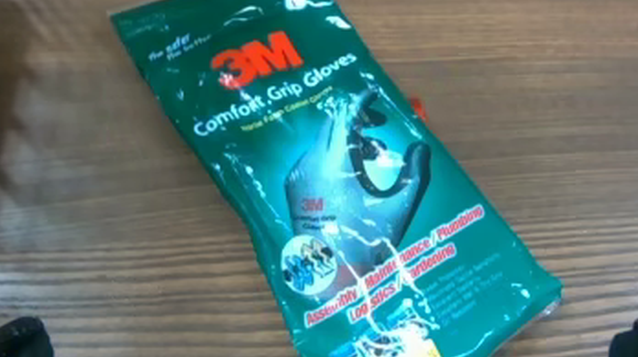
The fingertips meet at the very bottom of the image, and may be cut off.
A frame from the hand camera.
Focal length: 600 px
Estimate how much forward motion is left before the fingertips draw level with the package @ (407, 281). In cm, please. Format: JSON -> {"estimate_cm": 18}
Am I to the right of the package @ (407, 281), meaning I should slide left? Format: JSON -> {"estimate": false}
